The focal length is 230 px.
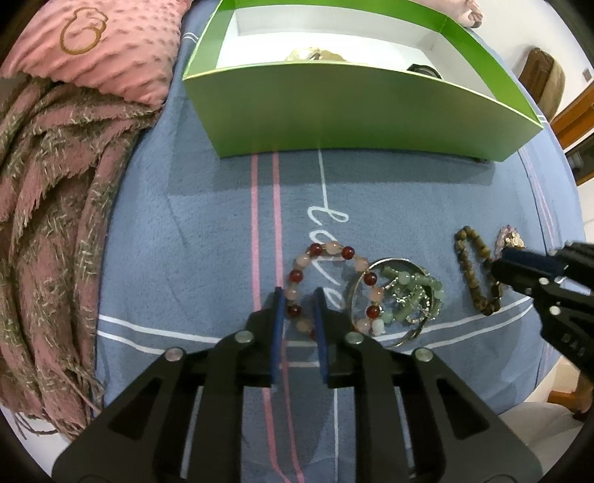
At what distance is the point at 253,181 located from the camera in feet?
0.463

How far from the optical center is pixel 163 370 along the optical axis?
0.055 meters

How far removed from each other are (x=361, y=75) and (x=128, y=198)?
0.169 metres

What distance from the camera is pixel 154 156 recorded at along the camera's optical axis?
0.462 feet

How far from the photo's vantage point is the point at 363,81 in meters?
0.088

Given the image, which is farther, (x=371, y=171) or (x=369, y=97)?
(x=371, y=171)

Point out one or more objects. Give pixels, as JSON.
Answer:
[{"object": "red-and-pink bracelet", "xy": [330, 282]}]

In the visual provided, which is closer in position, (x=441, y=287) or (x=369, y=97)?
(x=369, y=97)

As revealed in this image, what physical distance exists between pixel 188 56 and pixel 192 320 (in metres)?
0.245

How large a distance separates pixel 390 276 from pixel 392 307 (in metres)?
0.020

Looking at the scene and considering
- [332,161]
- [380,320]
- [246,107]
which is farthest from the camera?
[332,161]

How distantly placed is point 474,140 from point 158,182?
0.796 feet

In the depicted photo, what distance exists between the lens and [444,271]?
0.446ft

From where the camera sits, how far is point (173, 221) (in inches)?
5.20

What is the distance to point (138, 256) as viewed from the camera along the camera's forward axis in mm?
125

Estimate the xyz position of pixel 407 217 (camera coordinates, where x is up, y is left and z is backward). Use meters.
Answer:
(0.014, -0.076, -0.143)

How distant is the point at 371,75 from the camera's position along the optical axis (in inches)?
3.29

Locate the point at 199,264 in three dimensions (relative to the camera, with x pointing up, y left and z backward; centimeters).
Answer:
(-1.6, 5.8, -12.8)
